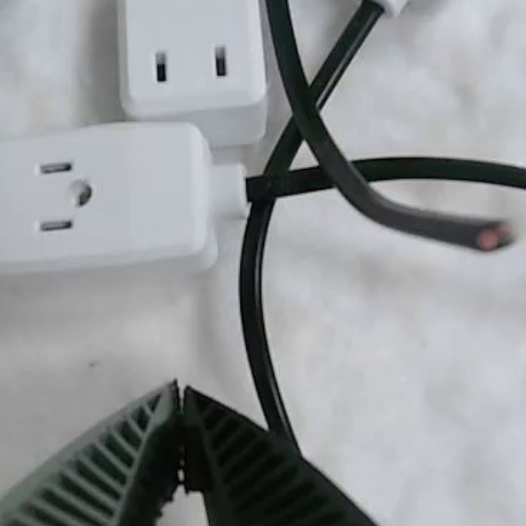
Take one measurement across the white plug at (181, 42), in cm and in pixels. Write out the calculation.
Real span ≈ 3.4 cm
Edges: (119, 42), (262, 42)
Span in the image = 262 − 119 = 143 px
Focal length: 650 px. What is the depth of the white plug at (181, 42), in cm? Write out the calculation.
Distance = focal length × real span / span in the image = 650 × 3.4 / 143 = 15.5 cm
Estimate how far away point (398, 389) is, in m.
0.157
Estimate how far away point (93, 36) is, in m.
0.186
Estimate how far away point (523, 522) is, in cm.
15.1
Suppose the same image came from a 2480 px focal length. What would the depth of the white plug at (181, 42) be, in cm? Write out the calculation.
Distance = focal length × real span / span in the image = 2480 × 3.4 / 143 = 59.0 cm
